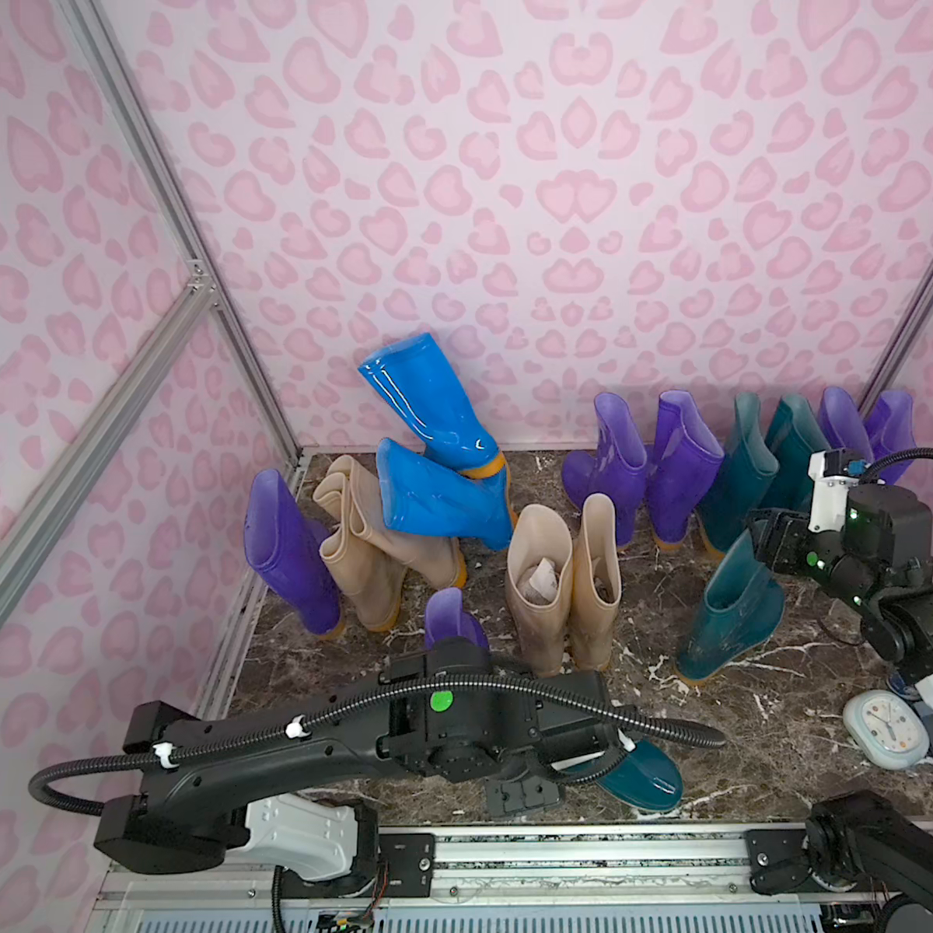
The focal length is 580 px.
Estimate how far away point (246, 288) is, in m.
0.991
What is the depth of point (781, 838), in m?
0.766
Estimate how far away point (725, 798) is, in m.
0.804
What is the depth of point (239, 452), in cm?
109.4
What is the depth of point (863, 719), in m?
0.835
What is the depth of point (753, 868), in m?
0.742
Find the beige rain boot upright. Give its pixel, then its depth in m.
(595, 595), 0.703 m
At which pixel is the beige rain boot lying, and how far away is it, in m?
(541, 546), 0.834 m
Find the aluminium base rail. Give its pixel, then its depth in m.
(596, 878), 0.742 m
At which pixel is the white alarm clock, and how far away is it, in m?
(880, 729), 0.832 m
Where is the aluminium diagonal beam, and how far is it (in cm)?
(174, 320), 86.4 cm
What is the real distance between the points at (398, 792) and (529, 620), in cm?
32.1
